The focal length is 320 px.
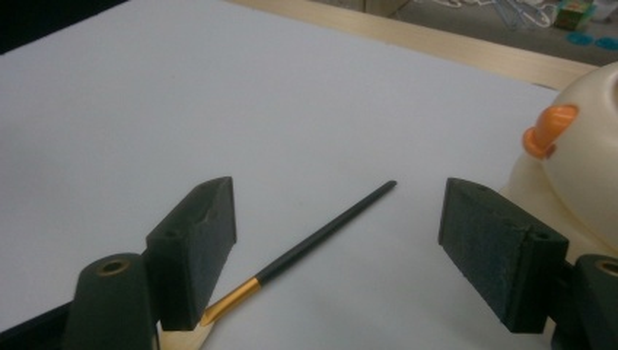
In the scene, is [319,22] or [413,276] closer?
[413,276]

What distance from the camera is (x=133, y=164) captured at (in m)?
0.25

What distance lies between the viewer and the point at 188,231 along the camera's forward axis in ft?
0.22

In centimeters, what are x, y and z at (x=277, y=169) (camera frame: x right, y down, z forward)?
(-2.3, -0.4, 23.3)

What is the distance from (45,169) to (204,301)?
0.26 meters

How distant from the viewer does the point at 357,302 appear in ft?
0.55

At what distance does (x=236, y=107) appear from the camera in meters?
0.28

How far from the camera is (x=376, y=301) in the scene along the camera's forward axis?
0.17 m

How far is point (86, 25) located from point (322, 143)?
1.261ft

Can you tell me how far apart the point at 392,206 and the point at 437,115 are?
0.330ft

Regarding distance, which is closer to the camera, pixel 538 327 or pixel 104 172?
pixel 538 327

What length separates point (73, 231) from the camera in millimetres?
211

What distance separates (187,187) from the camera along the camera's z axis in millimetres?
228

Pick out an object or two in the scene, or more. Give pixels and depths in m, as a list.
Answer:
- orange beak (548, 130): 0.118 m
- brush handle (319, 234): 0.191 m

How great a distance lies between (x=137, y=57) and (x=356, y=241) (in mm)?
324

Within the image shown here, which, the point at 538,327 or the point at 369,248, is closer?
the point at 538,327

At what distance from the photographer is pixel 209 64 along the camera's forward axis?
1.096 feet

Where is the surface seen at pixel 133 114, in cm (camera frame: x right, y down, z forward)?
(-16.0, -5.5, 28.7)
